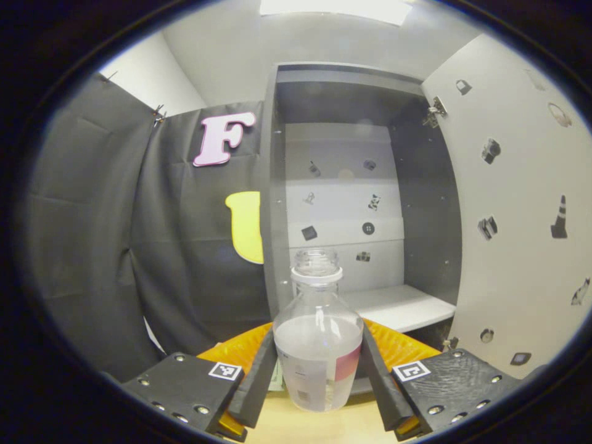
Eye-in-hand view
camera-nearest of the surface at x=465, y=249 and the surface at x=338, y=252:
surface at x=465, y=249
depth to the surface at x=426, y=191 (centimetres):
43.3
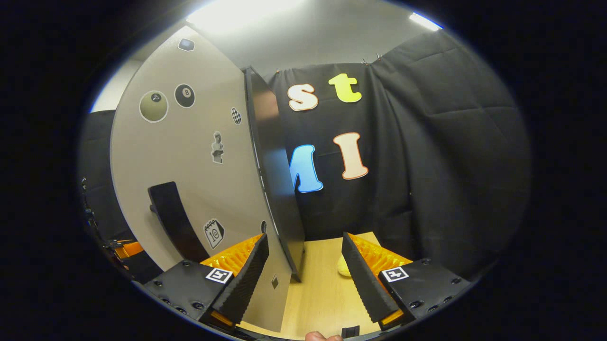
camera-nearest of the surface at x=247, y=69 and the surface at x=383, y=223:
surface at x=247, y=69
depth to the surface at x=380, y=83 (centimetres):
82.0
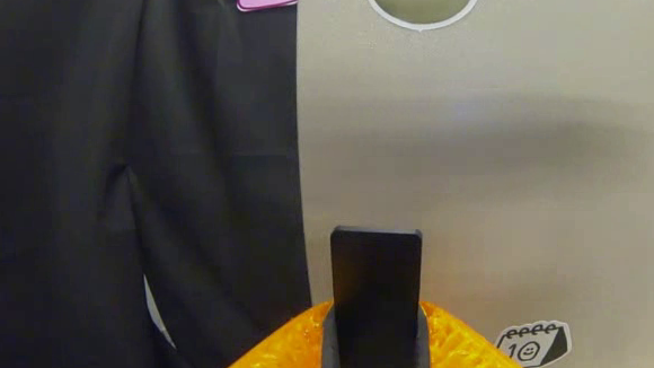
depth to the surface at x=344, y=253 (centimetres):
11.2
